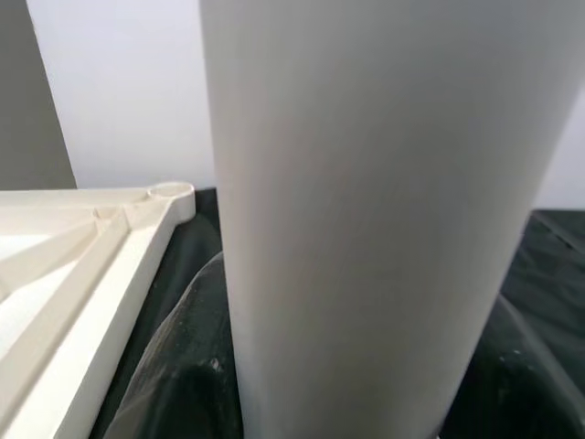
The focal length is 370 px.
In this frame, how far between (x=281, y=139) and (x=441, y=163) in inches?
0.79

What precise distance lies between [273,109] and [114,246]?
39.0 centimetres

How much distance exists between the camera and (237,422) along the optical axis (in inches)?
2.43

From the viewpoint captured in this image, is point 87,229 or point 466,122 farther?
point 87,229

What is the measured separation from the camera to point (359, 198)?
1.90 inches

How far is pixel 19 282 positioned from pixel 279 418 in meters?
0.354

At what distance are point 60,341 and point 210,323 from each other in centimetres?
25.2

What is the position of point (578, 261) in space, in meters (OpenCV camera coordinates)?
(0.306, 0.049, 0.394)

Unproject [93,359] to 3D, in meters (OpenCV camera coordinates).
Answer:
(-0.123, 0.090, 0.229)

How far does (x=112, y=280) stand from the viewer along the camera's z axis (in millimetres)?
334

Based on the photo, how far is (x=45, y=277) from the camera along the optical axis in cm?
33.8

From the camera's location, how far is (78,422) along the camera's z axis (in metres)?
0.201

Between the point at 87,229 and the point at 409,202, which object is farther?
the point at 87,229

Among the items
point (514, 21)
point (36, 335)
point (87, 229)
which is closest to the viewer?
point (514, 21)

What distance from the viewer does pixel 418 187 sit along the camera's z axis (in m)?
0.047

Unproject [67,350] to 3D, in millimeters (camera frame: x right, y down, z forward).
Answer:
(-150, 91, 247)

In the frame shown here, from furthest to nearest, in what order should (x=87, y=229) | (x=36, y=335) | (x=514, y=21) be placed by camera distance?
(x=87, y=229) → (x=36, y=335) → (x=514, y=21)

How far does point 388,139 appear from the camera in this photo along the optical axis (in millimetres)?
45

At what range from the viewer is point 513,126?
4.5 centimetres

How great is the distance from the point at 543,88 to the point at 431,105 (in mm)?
14

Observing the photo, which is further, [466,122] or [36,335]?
[36,335]

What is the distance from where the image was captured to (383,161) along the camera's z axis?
46 millimetres

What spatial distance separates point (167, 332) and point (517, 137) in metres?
0.059
